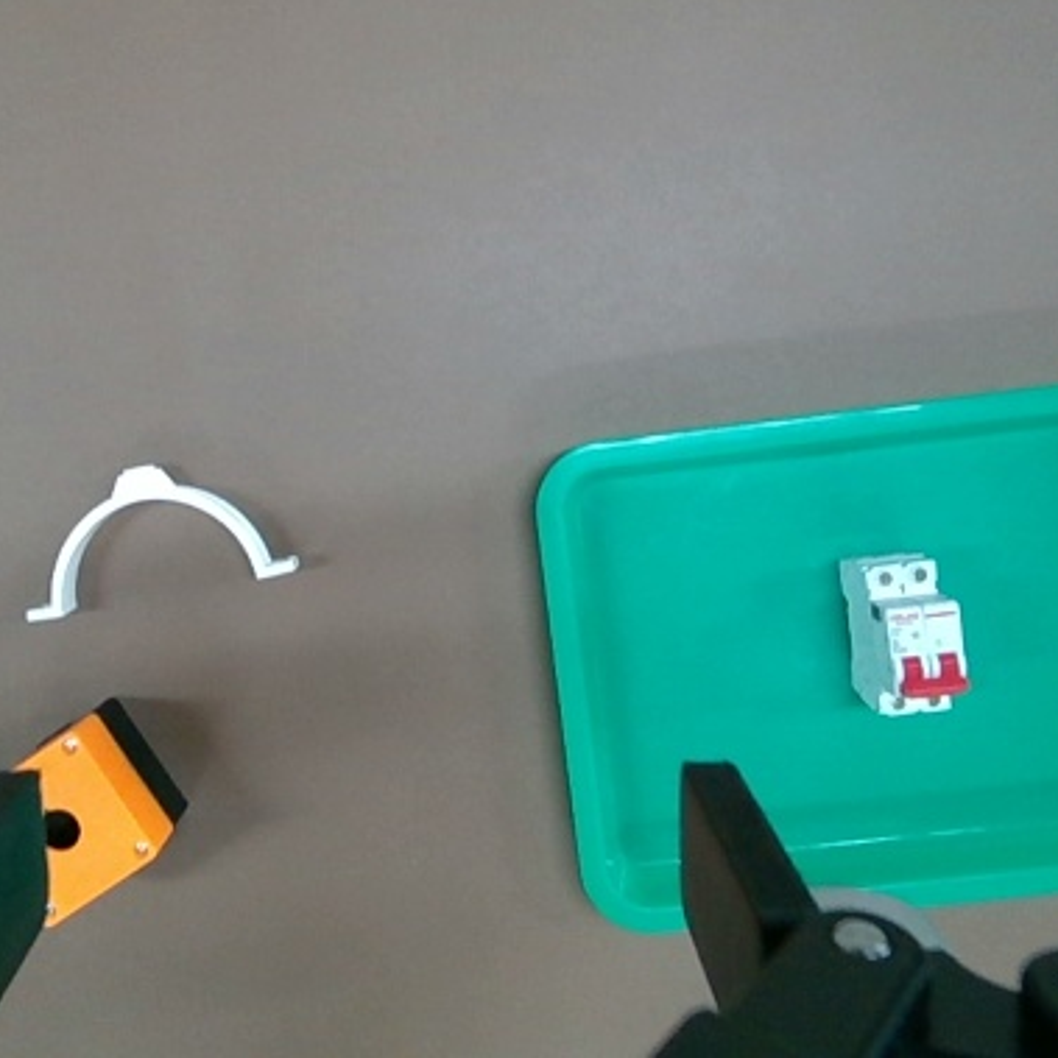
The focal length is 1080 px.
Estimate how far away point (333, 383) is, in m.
0.600
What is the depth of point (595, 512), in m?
0.592
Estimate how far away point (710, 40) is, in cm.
58.6
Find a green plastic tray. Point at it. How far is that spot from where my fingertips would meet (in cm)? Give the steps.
Where the fingertips would meet: at (362, 785), depth ≈ 16.4 cm
Green plastic tray: at (690, 548), depth ≈ 59.1 cm
Forward = object depth - fingertip depth = 59.1 - 16.4 = 42.7 cm
Right of the fingertips ≈ 15.2 cm
Down from the fingertips ≈ 2.6 cm
Distance = √(forward² + right² + down²) = √(42.7² + 15.2² + 2.6²) = 45.4 cm
